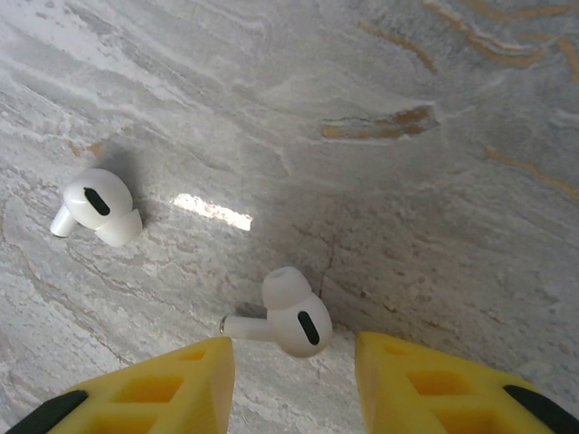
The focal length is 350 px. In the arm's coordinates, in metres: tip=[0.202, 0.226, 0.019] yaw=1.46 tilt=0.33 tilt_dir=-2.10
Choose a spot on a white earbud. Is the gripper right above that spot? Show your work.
White earbud: at (291, 321)
Where the gripper would land: (294, 351)
Gap right in the picture ≈ 0.000 m
Gap up in the picture ≈ 0.010 m
Picture right, in the arm's axes = (cos(yaw), sin(yaw)) = (cos(1.46), sin(1.46)) = (0.111, 0.994)
Picture up, in the arm's axes = (-sin(yaw), cos(yaw)) = (-0.994, 0.111)
Move = gap right * picture right + gap up * picture up = 0.000 * (0.111, 0.994) + 0.010 * (-0.994, 0.111) = (-0.010, 0.001) m
New position = tip + move = (0.202, 0.226) + (-0.010, 0.001) = (0.192, 0.227) m
Distance to move = sqrt((-0.010)^2 + 0.001^2) = 0.010 m
Lined up (within 0.02 m)? 0.010 < 0.02, so yes
